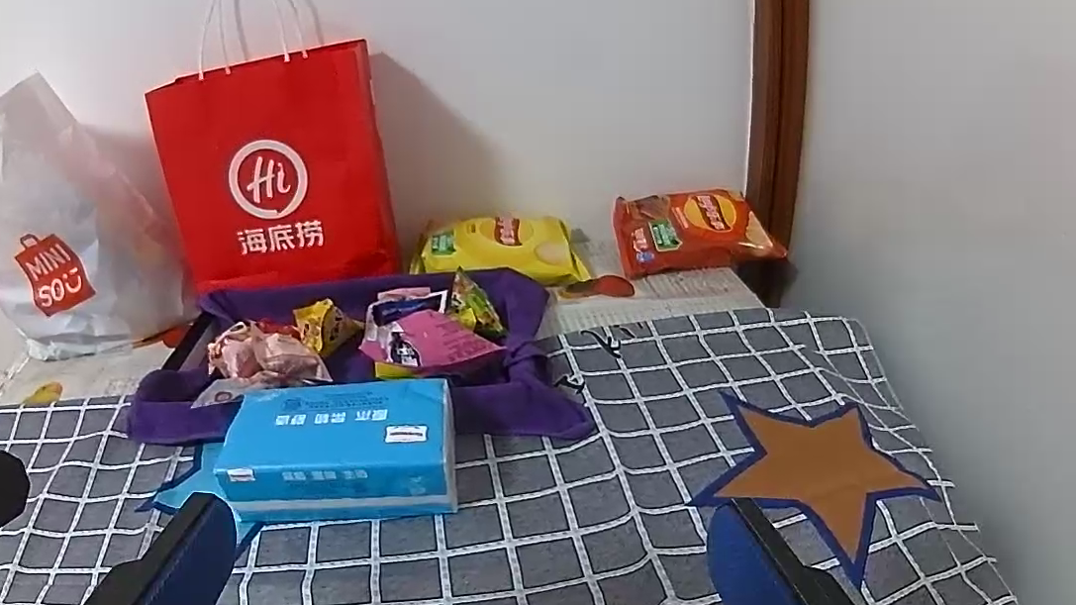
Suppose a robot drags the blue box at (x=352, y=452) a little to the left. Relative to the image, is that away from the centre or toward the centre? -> away from the centre
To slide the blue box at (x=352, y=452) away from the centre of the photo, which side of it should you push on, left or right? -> right
